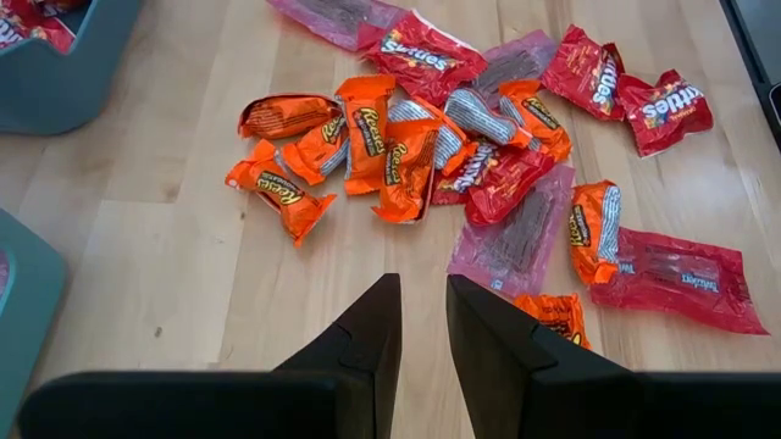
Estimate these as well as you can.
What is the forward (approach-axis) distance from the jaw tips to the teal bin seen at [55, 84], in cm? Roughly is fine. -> 15 centimetres
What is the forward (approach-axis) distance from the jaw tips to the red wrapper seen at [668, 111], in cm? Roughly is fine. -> 22 centimetres
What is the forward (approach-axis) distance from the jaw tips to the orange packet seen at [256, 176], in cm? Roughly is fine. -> 15 centimetres
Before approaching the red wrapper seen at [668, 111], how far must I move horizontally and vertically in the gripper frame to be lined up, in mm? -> right: 204 millimetres; up: 33 millimetres
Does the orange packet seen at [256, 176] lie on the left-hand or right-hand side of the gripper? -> left
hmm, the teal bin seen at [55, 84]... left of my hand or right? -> left
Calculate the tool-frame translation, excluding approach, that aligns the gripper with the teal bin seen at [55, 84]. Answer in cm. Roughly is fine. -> left: 21 centimetres; up: 5 centimetres
